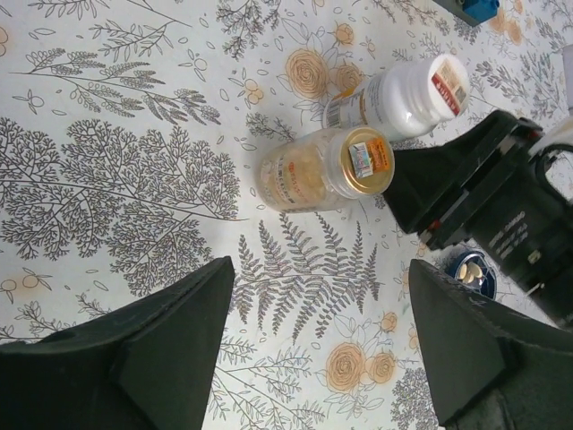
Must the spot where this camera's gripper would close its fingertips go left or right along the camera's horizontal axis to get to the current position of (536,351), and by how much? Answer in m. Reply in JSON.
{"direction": "right", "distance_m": 0.028}

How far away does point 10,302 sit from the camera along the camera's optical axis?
8.41 inches

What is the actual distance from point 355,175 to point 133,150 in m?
0.14

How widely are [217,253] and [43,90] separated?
5.27 inches

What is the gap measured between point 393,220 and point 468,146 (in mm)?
121

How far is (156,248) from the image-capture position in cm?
24.7

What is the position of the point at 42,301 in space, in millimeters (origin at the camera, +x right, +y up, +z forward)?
(-131, -47, 220)

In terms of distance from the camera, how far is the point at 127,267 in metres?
0.24

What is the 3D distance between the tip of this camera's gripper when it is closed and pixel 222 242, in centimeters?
13.1

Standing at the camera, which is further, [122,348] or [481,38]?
[481,38]

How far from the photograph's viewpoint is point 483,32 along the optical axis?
1.370ft

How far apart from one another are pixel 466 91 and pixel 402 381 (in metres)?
0.25

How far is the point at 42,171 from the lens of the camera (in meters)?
0.22

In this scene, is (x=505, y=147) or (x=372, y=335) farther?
(x=372, y=335)

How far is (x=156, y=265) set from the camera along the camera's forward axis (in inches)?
9.72

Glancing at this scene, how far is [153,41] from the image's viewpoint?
25.2cm

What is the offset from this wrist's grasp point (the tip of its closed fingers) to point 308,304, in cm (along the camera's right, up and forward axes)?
(0.5, -4.8, 14.8)

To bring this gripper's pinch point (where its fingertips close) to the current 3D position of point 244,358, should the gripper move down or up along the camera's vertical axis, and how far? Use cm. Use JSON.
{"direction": "down", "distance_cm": 8.0}

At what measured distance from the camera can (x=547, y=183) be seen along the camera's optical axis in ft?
0.71

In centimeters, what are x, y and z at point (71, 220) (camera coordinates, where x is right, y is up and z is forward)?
(-12.0, -0.3, 22.7)

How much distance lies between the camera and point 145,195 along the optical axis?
246 mm

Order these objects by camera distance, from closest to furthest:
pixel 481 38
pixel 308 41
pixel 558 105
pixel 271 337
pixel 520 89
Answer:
pixel 271 337, pixel 308 41, pixel 481 38, pixel 520 89, pixel 558 105

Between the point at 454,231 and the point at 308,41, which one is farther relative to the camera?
the point at 308,41

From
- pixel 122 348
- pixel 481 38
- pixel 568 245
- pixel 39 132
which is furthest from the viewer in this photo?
pixel 481 38

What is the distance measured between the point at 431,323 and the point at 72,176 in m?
0.21

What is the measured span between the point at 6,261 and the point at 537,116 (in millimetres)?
555

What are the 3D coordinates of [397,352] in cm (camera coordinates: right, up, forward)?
(10.0, -12.4, 33.7)
